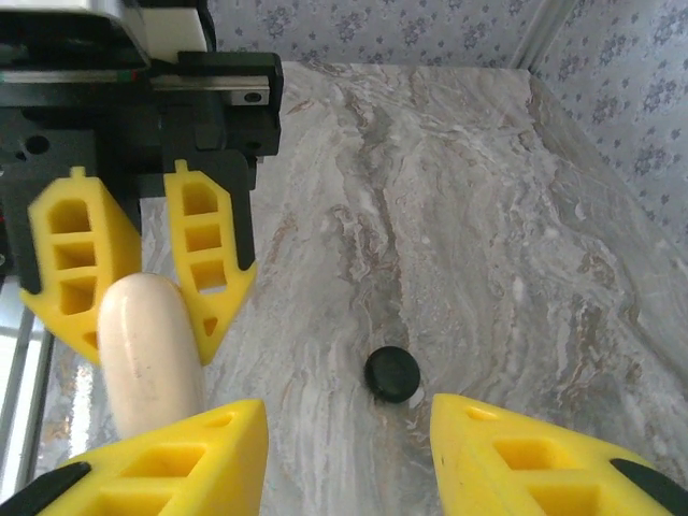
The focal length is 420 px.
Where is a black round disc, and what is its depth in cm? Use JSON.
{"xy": [392, 373], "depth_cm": 35.9}
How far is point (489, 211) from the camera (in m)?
0.526
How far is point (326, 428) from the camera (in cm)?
34.3
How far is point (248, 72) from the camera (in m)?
0.147
